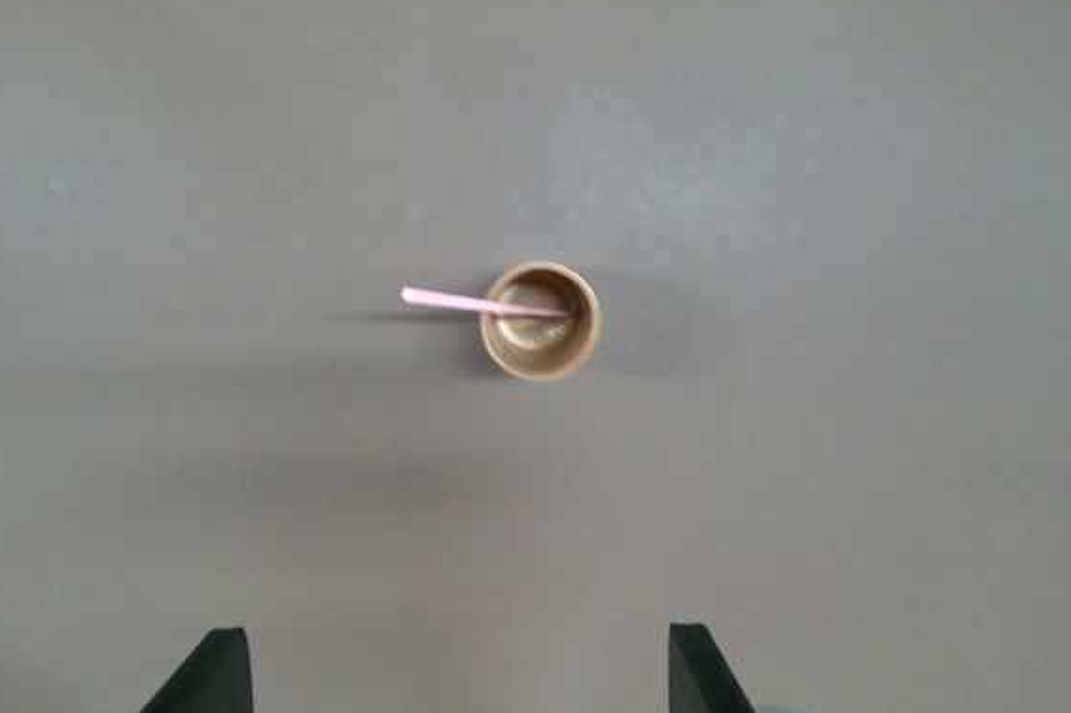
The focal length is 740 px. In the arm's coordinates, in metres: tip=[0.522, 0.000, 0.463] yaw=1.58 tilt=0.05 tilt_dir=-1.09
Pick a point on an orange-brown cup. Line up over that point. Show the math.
Orange-brown cup: pixel (534, 352)
Spot straight below the gripper: (514, 367)
Gap right in the picture: about 0.017 m
Gap up in the picture: about 0.017 m
Picture right, in the arm's axes = (cos(yaw), sin(yaw)) = (cos(1.58), sin(1.58)) = (-0.009, 1.000)
Picture up, in the arm's axes = (-sin(yaw), cos(yaw)) = (-1.000, -0.009)
Move = gap right * picture right + gap up * picture up = 0.017 * (-0.009, 1.000) + 0.017 * (-1.000, -0.009) = (-0.017, 0.017) m
Goal = tip + move = (0.522, 0.000) + (-0.017, 0.017) = (0.505, 0.017) m
Length of the move = sqrt((-0.017)^2 + 0.017^2) = 0.024 m
Lined up before moving (within 0.02 m)? 0.024 >= 0.02, so no
